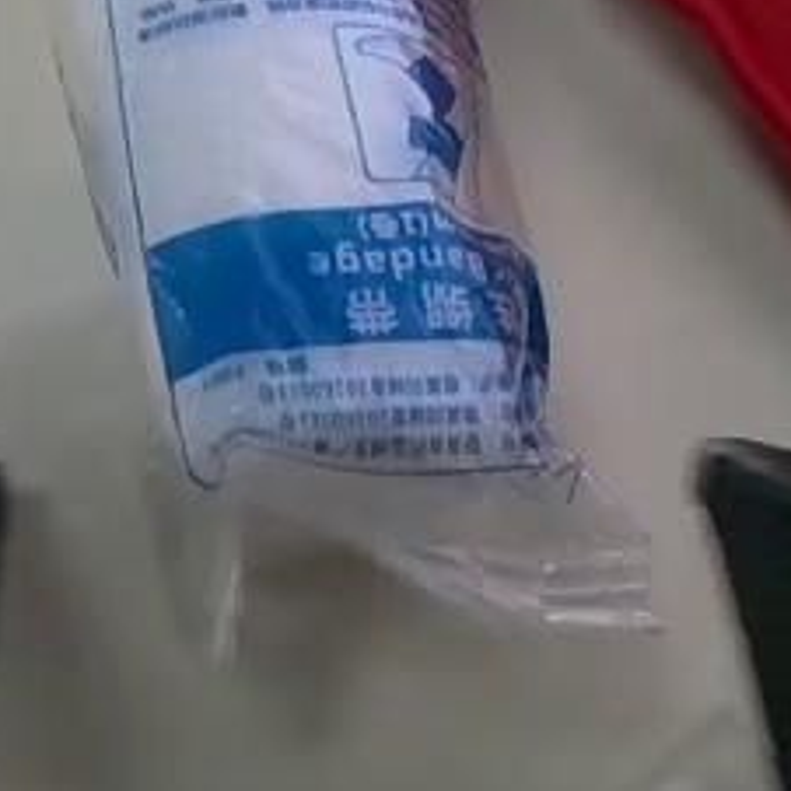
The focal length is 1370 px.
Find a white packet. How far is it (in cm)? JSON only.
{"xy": [267, 61], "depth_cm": 10.8}
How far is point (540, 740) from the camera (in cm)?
10.6
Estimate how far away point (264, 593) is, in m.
0.11
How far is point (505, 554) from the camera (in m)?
0.10
